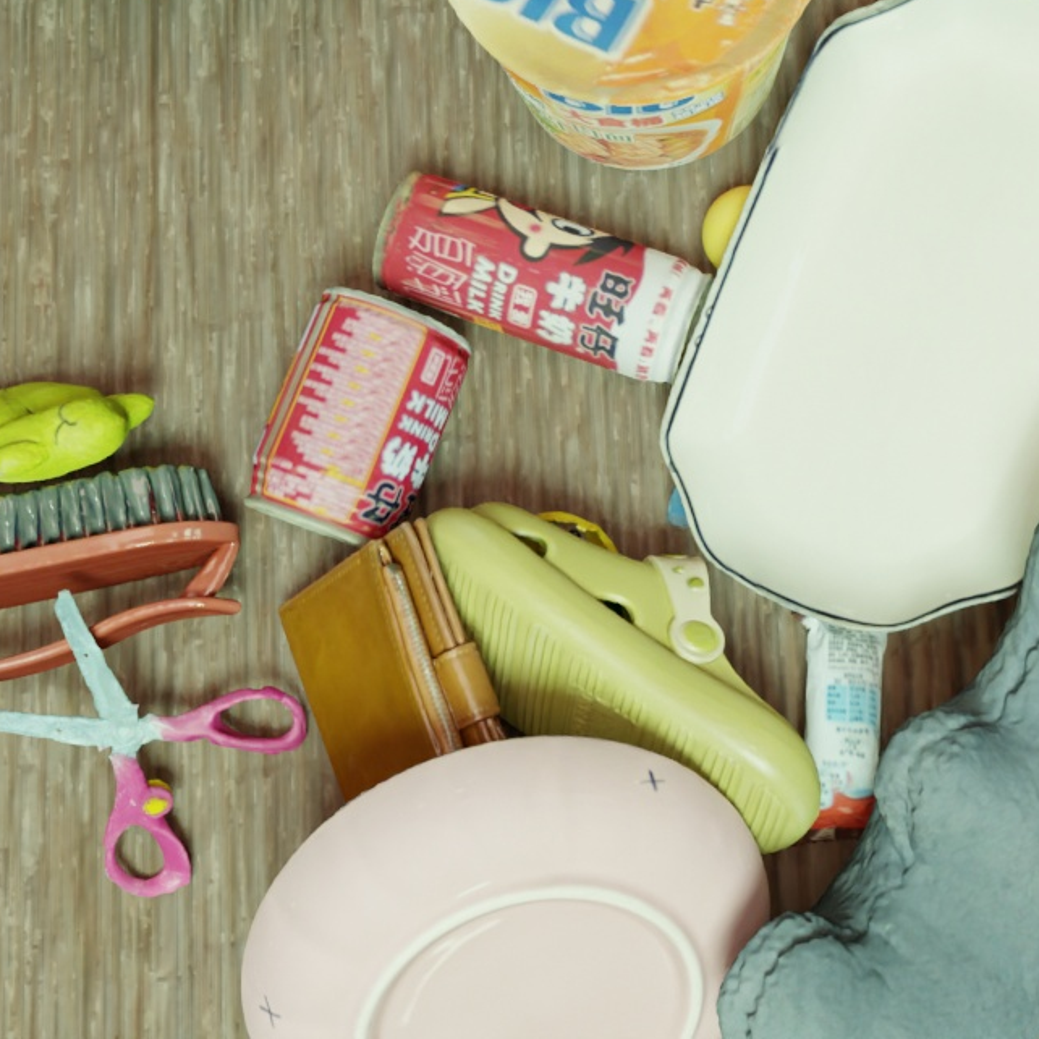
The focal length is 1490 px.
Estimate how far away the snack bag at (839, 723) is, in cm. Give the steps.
Edges: (843, 625), (849, 829)
Actual size ≈ 8.3 cm
Apparent size = √((849 - 843)² + (829 - 625)²) = 204 px
Depth = focal length × actual size / apparent size = 1490 × 8.3 / 204 = 60.6 cm
